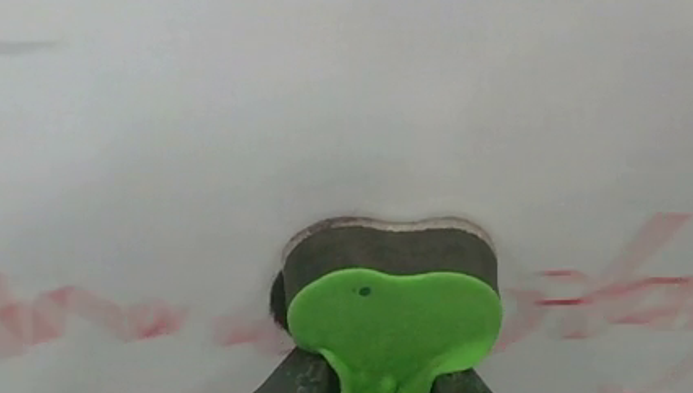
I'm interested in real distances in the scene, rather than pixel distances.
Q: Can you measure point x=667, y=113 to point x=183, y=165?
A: Roughly 8.6 cm
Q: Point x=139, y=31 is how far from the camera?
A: Roughly 11.6 cm
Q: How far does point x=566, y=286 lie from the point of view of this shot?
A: Roughly 14.3 cm
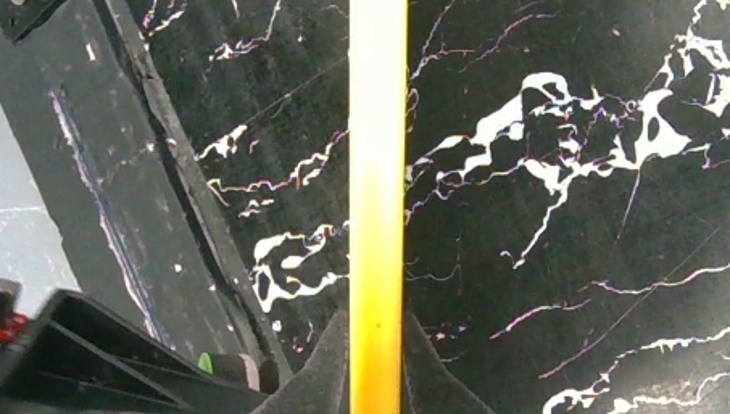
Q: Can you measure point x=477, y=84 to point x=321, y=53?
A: Roughly 8.8 cm
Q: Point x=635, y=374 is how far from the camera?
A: Roughly 30.8 cm
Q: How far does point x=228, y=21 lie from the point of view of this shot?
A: Roughly 39.3 cm
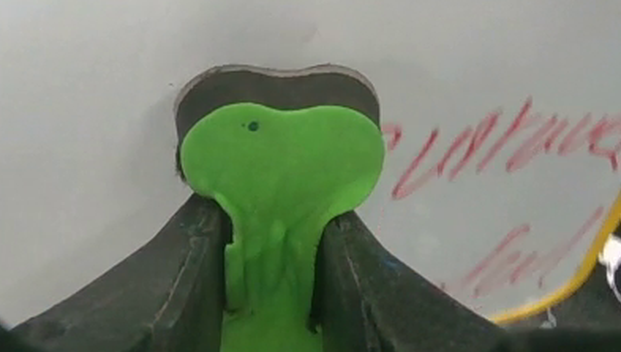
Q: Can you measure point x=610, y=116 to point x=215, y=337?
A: Roughly 13.4 cm
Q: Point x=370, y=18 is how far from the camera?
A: Roughly 13.9 cm
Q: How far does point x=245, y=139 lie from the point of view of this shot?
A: Roughly 11.8 cm
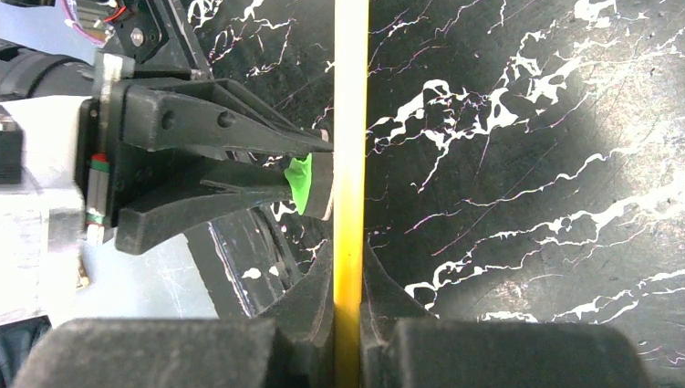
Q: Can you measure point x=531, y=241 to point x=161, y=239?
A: Roughly 25.0 cm
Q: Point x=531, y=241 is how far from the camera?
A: Roughly 29.2 cm
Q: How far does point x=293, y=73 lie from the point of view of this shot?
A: Roughly 37.1 cm
